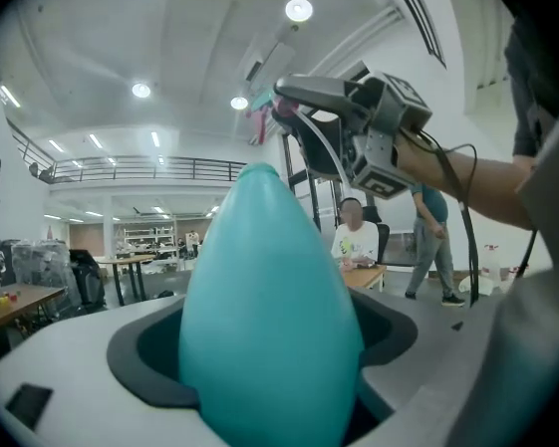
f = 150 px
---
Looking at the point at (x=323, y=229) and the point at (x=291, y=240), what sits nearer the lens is the point at (x=291, y=240).
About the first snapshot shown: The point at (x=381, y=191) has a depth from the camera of 6 in.
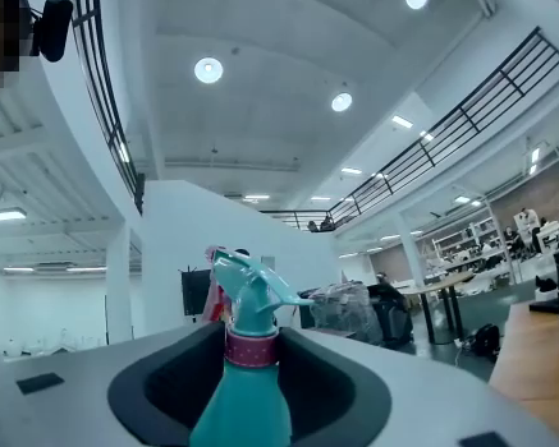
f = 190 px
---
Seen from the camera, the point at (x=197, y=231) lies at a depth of 120 in.
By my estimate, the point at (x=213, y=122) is 172 in from the camera.
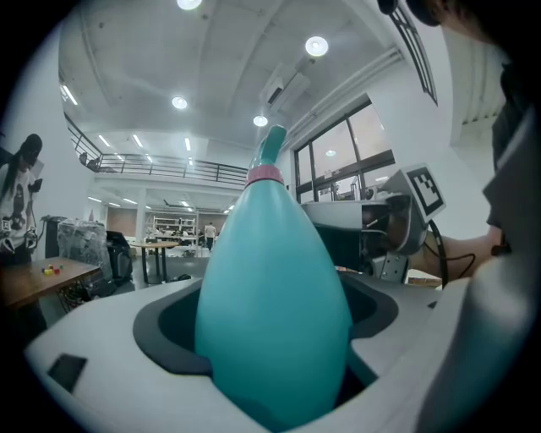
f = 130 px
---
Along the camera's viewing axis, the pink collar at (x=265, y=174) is 4 in out.
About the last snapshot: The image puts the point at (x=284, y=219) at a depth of 3 in.
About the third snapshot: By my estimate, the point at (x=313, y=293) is 2 in from the camera.
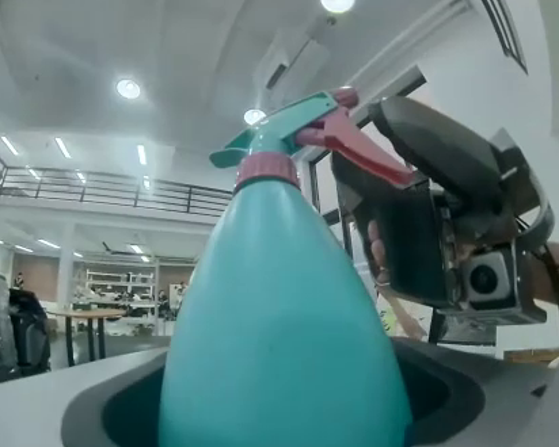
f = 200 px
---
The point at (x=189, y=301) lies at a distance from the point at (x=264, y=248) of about 1 in.
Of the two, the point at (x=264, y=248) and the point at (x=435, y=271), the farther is the point at (x=435, y=271).
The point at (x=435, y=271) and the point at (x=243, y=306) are 4 in apart.
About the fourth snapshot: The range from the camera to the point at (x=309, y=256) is 2 in.
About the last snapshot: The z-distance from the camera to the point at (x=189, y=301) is 2 in.
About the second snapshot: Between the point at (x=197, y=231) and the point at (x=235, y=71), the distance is 134 in.
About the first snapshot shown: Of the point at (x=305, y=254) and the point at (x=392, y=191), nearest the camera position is the point at (x=305, y=254).
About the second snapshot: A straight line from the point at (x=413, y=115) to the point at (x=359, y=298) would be 221 in long.
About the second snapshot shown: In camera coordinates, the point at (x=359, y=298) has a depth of 83 in.
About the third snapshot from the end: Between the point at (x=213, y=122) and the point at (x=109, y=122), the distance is 115 in.
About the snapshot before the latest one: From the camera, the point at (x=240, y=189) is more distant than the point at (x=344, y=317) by 176 in.
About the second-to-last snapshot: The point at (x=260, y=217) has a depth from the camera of 3 in.
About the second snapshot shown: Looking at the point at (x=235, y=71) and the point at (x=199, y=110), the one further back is the point at (x=199, y=110).
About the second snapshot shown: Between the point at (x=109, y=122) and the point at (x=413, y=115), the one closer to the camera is the point at (x=109, y=122).
